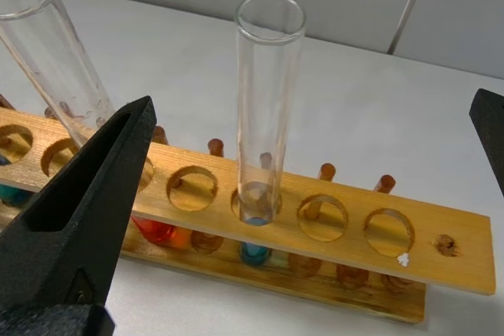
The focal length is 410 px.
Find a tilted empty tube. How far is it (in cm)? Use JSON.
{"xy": [45, 54], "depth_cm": 10.9}
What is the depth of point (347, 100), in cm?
33.1
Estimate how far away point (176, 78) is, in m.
0.332
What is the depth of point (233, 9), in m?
0.368
